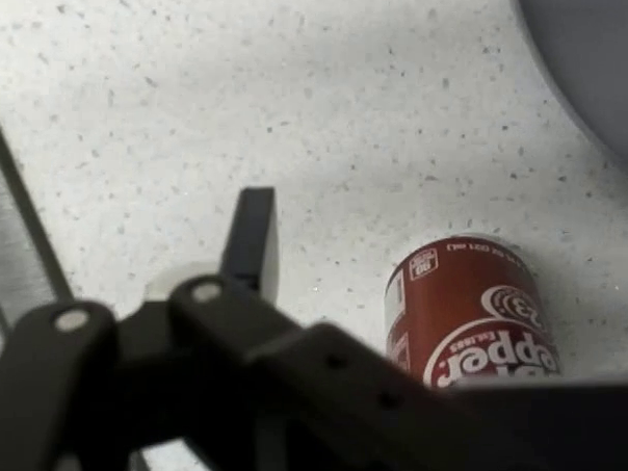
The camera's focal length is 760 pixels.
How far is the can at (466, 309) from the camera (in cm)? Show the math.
Real size: about 5.1 cm
Edge pixels: (386, 318), (539, 302)
Apparent size = sqrt((539 - 386)^2 + (318 - 302)^2) = 154 px
Depth = focal length * real size / apparent size = 760 * 5.1 / 154 = 25.2 cm
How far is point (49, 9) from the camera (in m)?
0.252
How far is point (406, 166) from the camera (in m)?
0.271
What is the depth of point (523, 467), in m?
0.071
